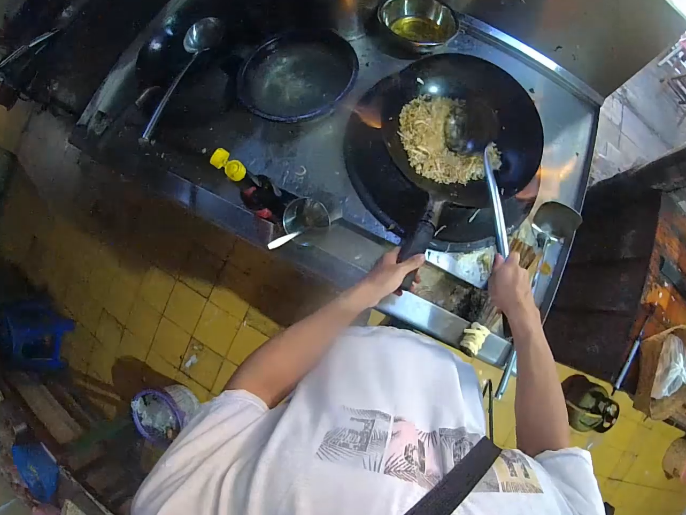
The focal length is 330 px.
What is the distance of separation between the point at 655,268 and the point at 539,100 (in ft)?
1.840

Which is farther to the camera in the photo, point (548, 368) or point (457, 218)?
point (457, 218)

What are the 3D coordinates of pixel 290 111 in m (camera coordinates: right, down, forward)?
(-0.131, -0.357, 0.741)

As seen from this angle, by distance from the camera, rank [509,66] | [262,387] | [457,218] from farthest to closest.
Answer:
[509,66], [457,218], [262,387]

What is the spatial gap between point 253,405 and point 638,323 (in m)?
0.855

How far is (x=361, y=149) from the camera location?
0.726 metres

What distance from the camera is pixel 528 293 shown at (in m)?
0.449

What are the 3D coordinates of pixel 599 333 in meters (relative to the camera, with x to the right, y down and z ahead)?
(0.685, 0.201, 0.668)

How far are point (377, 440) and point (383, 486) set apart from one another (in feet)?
0.145

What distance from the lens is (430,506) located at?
15.9cm

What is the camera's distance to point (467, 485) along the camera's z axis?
0.581 feet

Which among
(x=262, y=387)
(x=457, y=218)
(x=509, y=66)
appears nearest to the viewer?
(x=262, y=387)

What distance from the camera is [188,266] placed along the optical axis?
153.8 centimetres

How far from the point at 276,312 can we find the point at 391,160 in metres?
1.011

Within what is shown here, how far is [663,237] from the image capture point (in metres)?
0.566

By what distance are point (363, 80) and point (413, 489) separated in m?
0.869

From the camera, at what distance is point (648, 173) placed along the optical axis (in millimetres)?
603

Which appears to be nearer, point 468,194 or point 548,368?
point 548,368

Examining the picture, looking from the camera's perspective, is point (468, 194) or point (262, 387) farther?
point (468, 194)

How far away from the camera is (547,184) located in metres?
0.708

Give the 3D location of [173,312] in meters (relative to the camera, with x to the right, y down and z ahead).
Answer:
(-0.873, 0.279, 1.513)

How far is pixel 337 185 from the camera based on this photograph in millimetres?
731

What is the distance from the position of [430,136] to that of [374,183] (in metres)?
0.167
